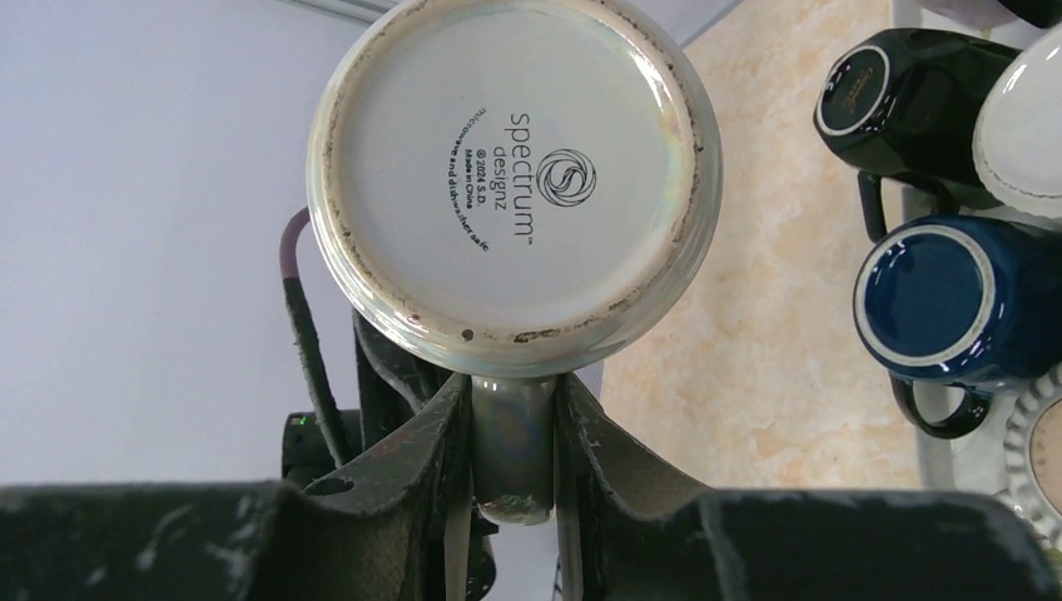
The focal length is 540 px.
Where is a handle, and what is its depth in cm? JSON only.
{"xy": [967, 416], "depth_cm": 30.0}
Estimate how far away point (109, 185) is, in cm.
63.8
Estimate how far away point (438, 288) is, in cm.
9.6
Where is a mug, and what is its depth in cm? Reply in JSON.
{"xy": [514, 163], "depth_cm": 10.0}
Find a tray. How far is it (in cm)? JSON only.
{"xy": [961, 463], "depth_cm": 31.3}
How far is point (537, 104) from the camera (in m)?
0.102
